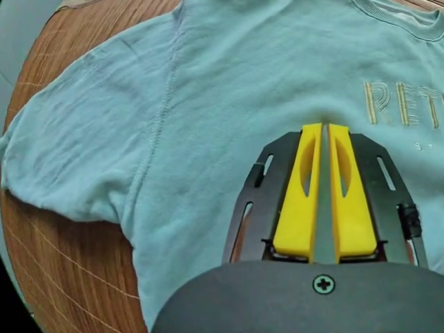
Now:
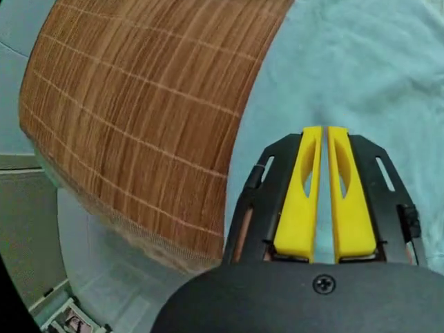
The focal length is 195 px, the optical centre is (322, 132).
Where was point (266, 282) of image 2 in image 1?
on the gripper
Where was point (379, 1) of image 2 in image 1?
hidden
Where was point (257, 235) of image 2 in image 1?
on the gripper
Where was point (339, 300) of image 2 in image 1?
on the gripper
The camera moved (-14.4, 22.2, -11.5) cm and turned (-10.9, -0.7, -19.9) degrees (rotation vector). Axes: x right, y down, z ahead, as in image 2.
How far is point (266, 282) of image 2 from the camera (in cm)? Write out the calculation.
Same point in image 1: it moves with the camera, so can't triangulate
Depth: about 4.5 cm
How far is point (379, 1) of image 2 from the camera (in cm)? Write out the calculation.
Same point in image 1: hidden, so can't triangulate
Depth: about 26.4 cm
